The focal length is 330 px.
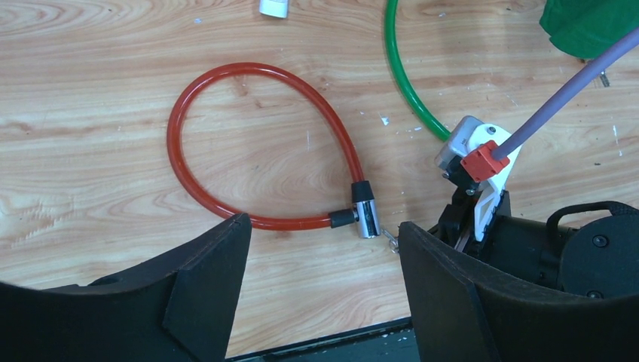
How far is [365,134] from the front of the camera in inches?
14.69

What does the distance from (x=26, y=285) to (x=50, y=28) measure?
0.826 feet

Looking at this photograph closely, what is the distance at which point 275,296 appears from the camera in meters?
0.341

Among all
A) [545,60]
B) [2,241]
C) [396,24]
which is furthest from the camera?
[545,60]

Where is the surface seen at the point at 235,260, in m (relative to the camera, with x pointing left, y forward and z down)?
(0.035, 0.126, 0.030)

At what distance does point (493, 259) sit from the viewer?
0.796 ft

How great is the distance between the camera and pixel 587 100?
0.434 meters

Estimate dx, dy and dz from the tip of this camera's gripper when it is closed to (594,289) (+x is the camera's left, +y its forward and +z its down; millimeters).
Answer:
(-138, 15, 35)

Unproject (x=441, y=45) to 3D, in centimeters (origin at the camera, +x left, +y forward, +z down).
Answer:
(-14.4, 40.0, -17.2)

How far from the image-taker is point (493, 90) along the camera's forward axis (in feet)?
1.340

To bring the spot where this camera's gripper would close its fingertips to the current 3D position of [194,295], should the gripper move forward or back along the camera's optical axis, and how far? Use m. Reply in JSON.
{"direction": "back", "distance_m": 0.062}

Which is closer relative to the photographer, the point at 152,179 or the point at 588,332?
the point at 588,332

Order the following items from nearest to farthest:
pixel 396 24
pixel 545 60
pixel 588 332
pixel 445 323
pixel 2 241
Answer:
pixel 588 332 → pixel 445 323 → pixel 2 241 → pixel 396 24 → pixel 545 60

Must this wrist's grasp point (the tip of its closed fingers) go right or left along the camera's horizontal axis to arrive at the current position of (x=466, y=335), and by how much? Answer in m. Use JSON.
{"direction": "right", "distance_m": 0.034}

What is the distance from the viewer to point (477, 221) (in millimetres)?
233

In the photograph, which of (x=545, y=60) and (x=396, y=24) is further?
(x=545, y=60)

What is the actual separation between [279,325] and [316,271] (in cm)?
6.7

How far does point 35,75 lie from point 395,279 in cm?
42.6

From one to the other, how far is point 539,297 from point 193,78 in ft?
1.183

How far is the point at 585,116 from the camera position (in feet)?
1.414

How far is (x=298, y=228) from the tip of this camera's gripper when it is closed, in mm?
194

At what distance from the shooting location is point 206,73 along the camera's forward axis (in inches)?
13.26

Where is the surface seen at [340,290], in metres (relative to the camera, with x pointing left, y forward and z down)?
(-0.017, 0.354, 0.116)

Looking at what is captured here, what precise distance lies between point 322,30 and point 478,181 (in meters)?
0.261

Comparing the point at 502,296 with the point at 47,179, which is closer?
the point at 502,296

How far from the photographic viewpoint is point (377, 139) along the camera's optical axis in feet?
1.230

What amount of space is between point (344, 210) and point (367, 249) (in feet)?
0.177
